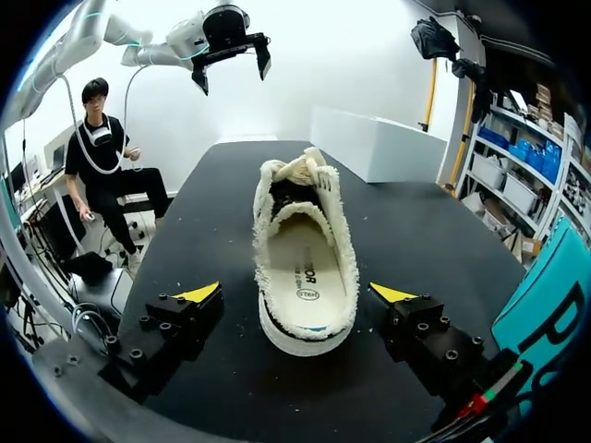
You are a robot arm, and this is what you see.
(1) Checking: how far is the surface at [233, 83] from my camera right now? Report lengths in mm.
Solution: 1180 millimetres
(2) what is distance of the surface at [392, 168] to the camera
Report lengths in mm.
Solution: 408 millimetres
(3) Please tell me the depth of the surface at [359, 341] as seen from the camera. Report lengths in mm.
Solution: 133 millimetres
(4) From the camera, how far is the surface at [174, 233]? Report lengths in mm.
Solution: 229 millimetres
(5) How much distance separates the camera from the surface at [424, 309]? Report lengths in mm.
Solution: 63 millimetres
